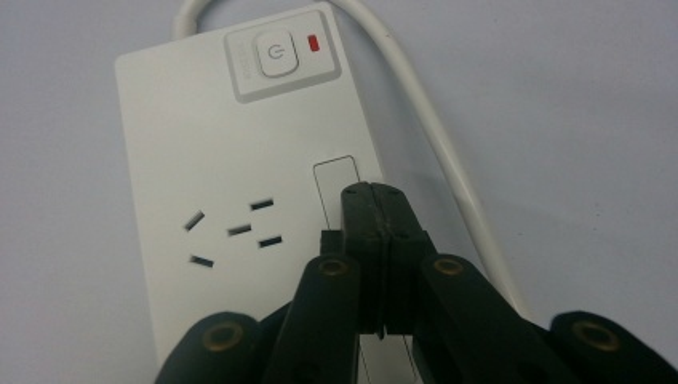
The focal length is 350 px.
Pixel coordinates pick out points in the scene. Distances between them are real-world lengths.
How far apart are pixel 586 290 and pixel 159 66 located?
0.181 metres

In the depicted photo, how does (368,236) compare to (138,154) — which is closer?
(368,236)

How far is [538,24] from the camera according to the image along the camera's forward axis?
15.3 cm

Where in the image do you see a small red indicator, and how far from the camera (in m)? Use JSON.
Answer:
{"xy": [312, 42], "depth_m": 0.126}

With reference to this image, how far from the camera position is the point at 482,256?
111 millimetres

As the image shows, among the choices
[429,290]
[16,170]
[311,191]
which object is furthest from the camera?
[16,170]

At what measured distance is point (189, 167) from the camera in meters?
0.120

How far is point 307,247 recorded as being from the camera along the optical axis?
4.45 inches

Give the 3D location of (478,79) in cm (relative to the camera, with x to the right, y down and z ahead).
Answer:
(6.0, -4.8, 14.9)

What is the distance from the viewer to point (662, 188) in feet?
0.448

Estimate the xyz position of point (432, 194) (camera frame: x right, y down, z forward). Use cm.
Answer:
(3.8, 0.1, 13.9)

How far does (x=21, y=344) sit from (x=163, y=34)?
0.140 m

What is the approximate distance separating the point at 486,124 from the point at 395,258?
0.314ft

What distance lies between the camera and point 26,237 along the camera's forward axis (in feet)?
0.463

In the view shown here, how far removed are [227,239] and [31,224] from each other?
95 millimetres

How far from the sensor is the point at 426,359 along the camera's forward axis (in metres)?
0.069

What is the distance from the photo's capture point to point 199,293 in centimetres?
11.1

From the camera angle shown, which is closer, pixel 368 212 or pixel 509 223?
pixel 368 212
